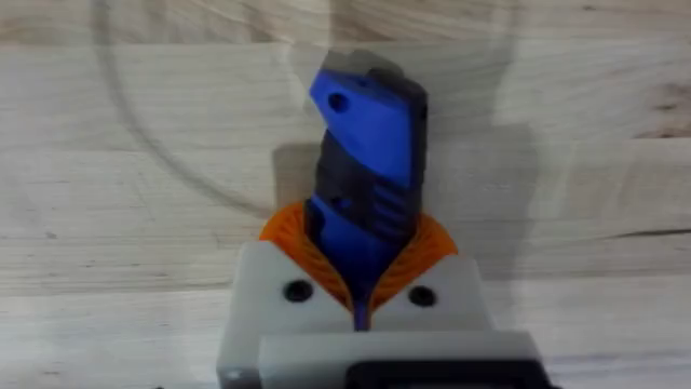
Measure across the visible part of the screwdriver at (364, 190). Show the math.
Actual size: about 4.6 cm
Endpoints: (316, 189), (421, 192)
Size in the image = sqrt((421 - 316)^2 + (192 - 189)^2) = 105 px
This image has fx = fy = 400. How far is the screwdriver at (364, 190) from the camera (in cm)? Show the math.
Depth = focal length * actual size / size in the image = 400 * 4.6 / 105 = 17.5 cm
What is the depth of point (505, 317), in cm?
25.4
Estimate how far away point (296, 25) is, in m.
0.153
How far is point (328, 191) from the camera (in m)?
0.172
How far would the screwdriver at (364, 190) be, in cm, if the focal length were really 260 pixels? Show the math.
Depth = focal length * actual size / size in the image = 260 * 4.6 / 105 = 11.4 cm
